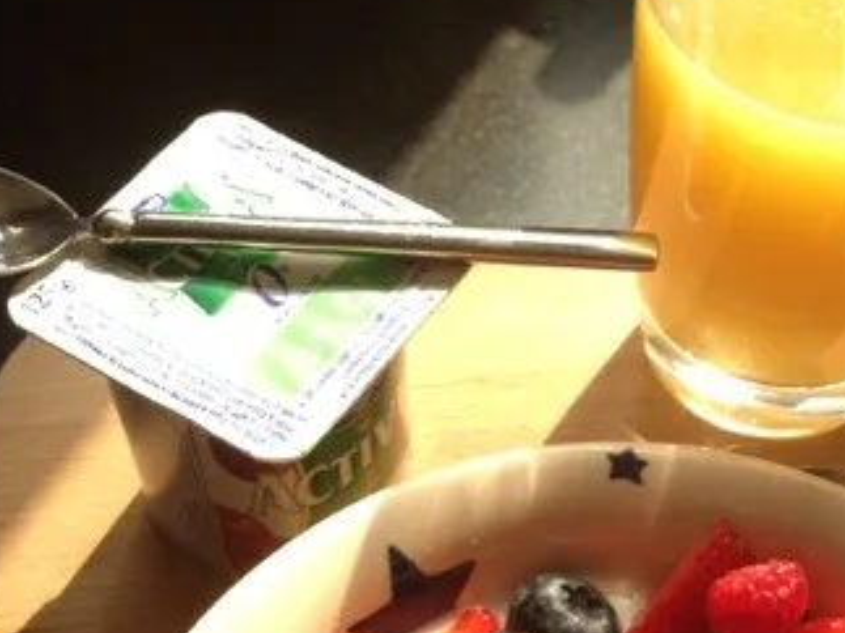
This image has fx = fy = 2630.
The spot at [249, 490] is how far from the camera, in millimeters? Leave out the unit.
403
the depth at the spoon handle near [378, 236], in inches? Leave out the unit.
16
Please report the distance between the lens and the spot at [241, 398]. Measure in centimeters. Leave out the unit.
38
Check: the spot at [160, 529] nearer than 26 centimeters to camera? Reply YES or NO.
NO
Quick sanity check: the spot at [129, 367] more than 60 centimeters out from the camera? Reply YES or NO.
NO
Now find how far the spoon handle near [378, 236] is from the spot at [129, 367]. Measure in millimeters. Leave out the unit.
45
